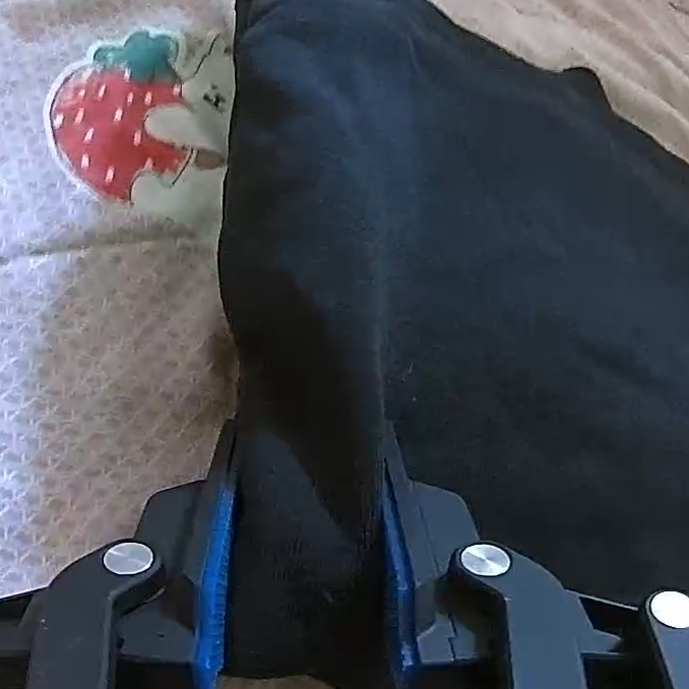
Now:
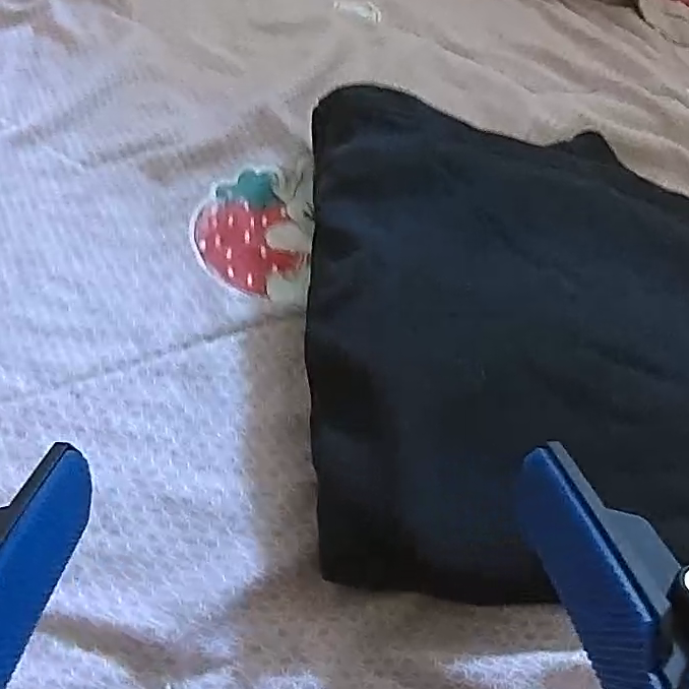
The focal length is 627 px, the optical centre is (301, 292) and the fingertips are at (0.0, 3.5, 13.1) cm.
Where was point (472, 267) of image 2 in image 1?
[430, 199]
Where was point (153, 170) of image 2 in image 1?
[20, 19]
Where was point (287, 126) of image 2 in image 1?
out of view
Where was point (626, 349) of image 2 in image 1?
[611, 350]
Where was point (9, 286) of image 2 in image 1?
out of view
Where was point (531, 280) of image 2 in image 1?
[508, 237]
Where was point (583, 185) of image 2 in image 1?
[575, 123]
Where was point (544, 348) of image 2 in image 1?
[514, 333]
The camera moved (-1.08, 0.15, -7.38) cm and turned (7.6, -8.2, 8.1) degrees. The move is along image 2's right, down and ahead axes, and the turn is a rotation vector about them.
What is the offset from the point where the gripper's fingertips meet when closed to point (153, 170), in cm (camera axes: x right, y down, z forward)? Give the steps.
In image 1: (20, 19)
Lens distortion: too large to triangulate
Depth by eye ≈ 28.4 cm
Right of the camera ≈ -6.9 cm
Down from the camera ≈ -5.7 cm
Offset = (right, down, depth) − fingertips = (-6.9, -5.7, 28.4) − (0.0, 3.5, 13.1) = (-6.9, -9.2, 15.3) cm
Is that point where the fingertips would close? no
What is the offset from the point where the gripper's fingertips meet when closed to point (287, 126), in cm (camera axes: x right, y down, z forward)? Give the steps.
In image 1: out of view, so can't triangulate
Depth by eye ≈ 30.6 cm
Right of the camera ≈ -0.7 cm
Down from the camera ≈ -8.3 cm
Offset = (right, down, depth) − fingertips = (-0.7, -8.3, 30.6) − (0.0, 3.5, 13.1) = (-0.7, -11.8, 17.5) cm
Is that point where the fingertips would close? no
